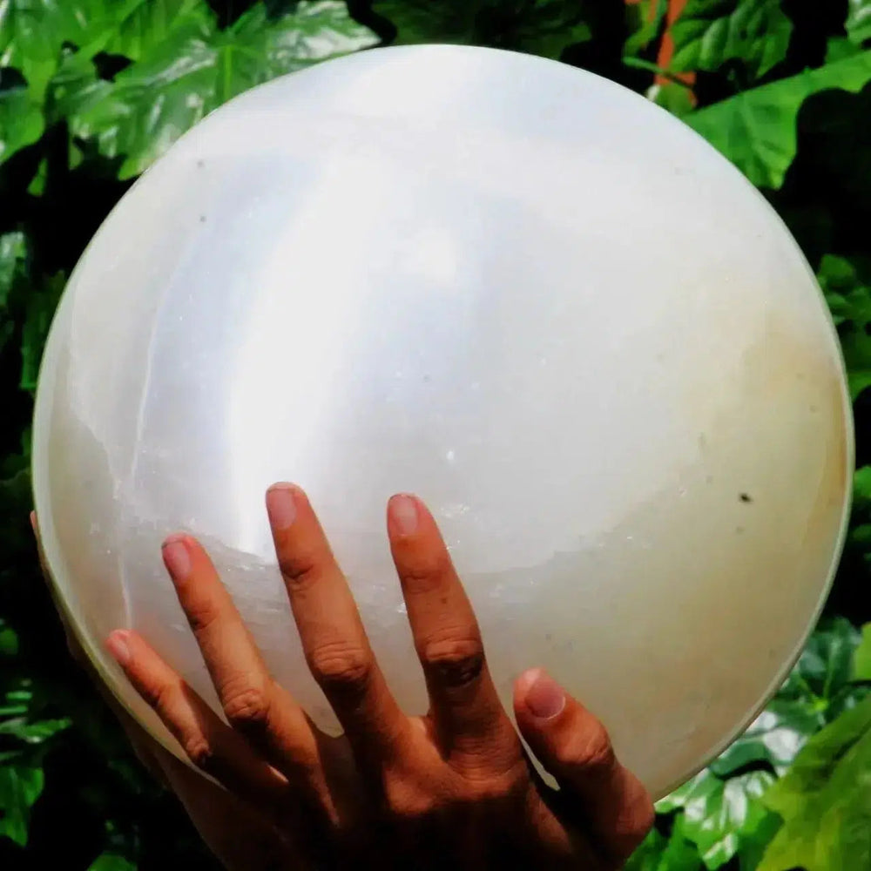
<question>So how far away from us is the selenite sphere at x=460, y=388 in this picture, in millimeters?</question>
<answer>Relative to the camera, the selenite sphere at x=460, y=388 sits at a depth of 508 mm.</answer>
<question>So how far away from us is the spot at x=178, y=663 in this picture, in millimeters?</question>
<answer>Relative to the camera, the spot at x=178, y=663 sits at a depth of 551 mm.</answer>
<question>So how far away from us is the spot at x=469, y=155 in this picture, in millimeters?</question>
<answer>Relative to the camera, the spot at x=469, y=155 sits at a depth of 538 mm.</answer>
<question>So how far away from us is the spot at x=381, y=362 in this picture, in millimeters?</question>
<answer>Relative to the camera, the spot at x=381, y=362 sits at a depth of 511 mm.</answer>
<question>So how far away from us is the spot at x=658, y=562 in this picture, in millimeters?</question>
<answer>Relative to the camera, the spot at x=658, y=562 sits at a depth of 522 mm.</answer>
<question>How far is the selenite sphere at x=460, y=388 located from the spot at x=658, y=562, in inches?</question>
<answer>The real-world distance between the selenite sphere at x=460, y=388 and the spot at x=658, y=562 is approximately 3.2 in.</answer>
